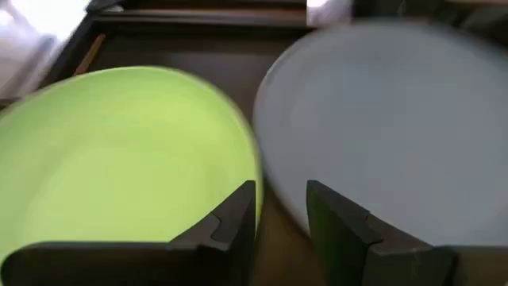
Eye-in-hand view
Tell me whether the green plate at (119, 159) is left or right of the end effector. In the photo, the green plate at (119, 159) is found to the left of the gripper.
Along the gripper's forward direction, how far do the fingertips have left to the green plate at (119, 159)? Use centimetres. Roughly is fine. Moving straight along its axis, the tool tip reaches the level of the green plate at (119, 159) after 10 centimetres.
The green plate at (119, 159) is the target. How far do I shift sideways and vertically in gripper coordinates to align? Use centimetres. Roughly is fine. The in-plane displacement from the gripper axis to the green plate at (119, 159) amounts to 13 centimetres left and 3 centimetres down.
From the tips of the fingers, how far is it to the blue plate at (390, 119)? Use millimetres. Right now, the blue plate at (390, 119) is 169 millimetres from the gripper tips.
